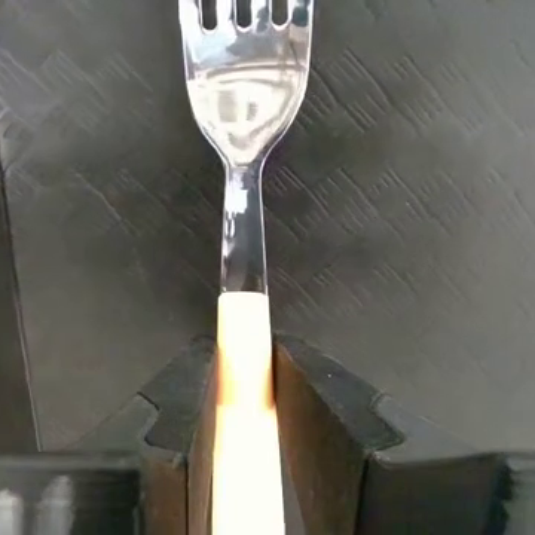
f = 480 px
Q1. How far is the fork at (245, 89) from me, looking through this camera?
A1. About 8.7 cm.

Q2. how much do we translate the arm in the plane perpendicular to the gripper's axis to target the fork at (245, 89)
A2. Left: 0.3 cm, up: 5.7 cm.

